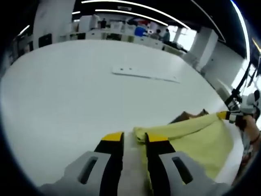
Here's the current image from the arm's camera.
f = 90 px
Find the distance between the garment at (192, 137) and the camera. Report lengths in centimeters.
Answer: 14
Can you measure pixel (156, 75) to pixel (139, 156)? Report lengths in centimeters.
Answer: 27
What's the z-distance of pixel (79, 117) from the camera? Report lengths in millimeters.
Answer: 129
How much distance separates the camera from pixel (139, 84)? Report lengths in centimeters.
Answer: 24
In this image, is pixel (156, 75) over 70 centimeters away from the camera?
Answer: no
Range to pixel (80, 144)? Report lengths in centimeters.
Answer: 10
